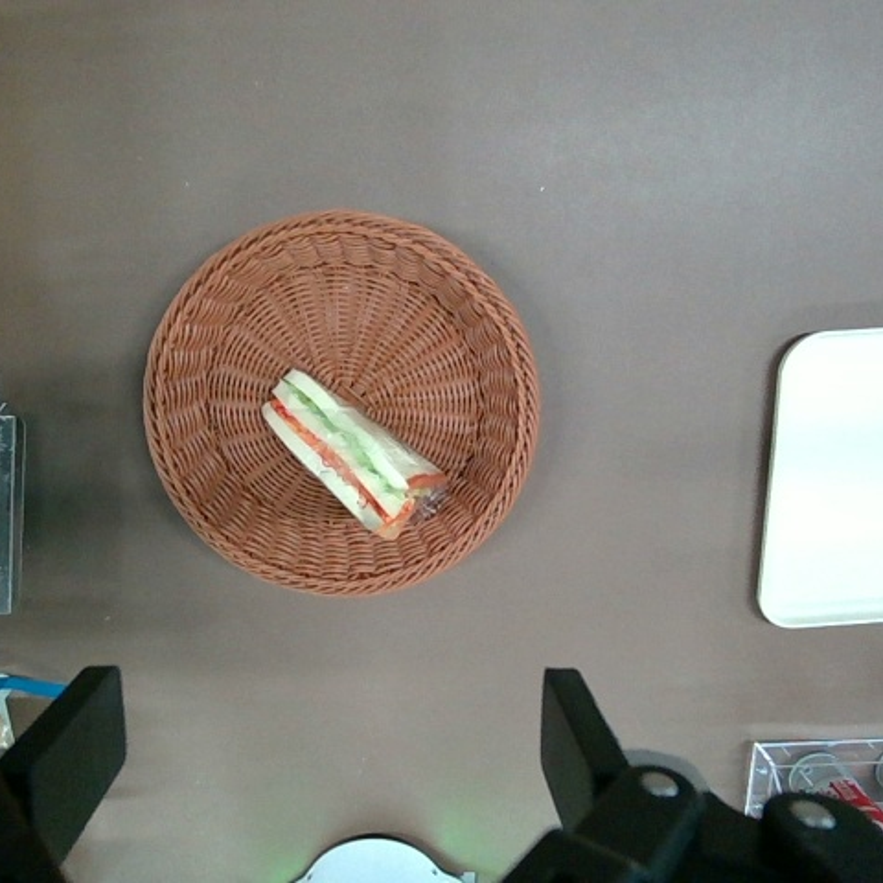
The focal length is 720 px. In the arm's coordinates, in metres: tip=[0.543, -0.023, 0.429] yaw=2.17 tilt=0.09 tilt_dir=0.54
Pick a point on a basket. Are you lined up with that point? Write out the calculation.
Basket: at (355, 298)
Where the gripper would land: (374, 384)
Gap right in the image ≈ -0.013 m
Gap up in the image ≈ 0.064 m
Image right, in the arm's axes = (cos(yaw), sin(yaw)) = (cos(2.17), sin(2.17)) = (-0.564, 0.826)
Image up, in the arm's axes = (-sin(yaw), cos(yaw)) = (-0.826, -0.564)
Move = gap right × image right + gap up × image up = -0.013 × (-0.564, 0.826) + 0.064 × (-0.826, -0.564) = (-0.046, -0.047) m
New position = tip + move = (0.543, -0.023) + (-0.046, -0.047) = (0.497, -0.070) m
Length of the move = √((-0.046)² + (-0.047)²) = 0.066 m
Lined up (within 0.02 m)? 0.066 ≥ 0.02, so no
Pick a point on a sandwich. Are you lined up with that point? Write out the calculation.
Sandwich: at (379, 479)
Where the gripper would land: (374, 384)
Gap right in the image ≈ 0.004 m
Gap up in the image ≈ -0.050 m
Image right, in the arm's axes = (cos(yaw), sin(yaw)) = (cos(2.17), sin(2.17)) = (-0.564, 0.826)
Image up, in the arm's axes = (-sin(yaw), cos(yaw)) = (-0.826, -0.564)
Move = gap right × image right + gap up × image up = 0.004 × (-0.564, 0.826) + (-0.050) × (-0.826, -0.564) = (0.039, 0.032) m
New position = tip + move = (0.543, -0.023) + (0.039, 0.032) = (0.582, 0.009) m
Length of the move = √(0.039² + 0.032²) = 0.050 m
Lined up (within 0.02 m)? 0.050 ≥ 0.02, so no
